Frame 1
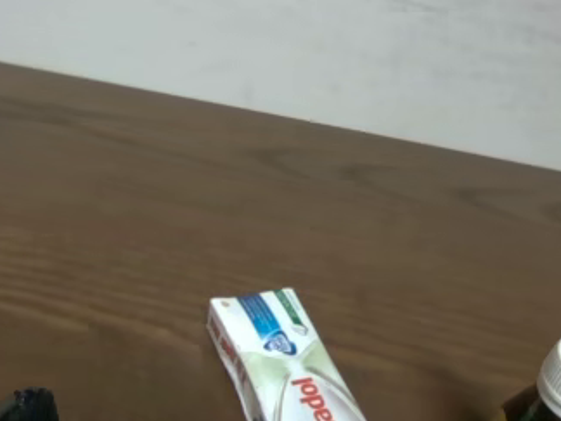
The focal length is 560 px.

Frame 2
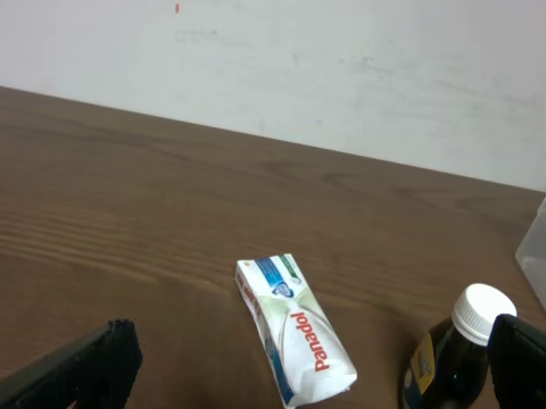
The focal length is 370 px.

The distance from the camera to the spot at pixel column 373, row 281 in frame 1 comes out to 40.4 centimetres.
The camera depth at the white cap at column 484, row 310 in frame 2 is 19.4 centimetres.
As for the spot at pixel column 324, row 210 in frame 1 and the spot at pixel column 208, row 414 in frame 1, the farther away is the spot at pixel column 324, row 210 in frame 1.
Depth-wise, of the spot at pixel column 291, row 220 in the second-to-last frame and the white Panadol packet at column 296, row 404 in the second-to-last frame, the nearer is the white Panadol packet at column 296, row 404 in the second-to-last frame.
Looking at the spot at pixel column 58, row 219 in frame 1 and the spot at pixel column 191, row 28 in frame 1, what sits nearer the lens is the spot at pixel column 58, row 219 in frame 1.
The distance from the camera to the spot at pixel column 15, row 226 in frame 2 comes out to 36.5 centimetres.
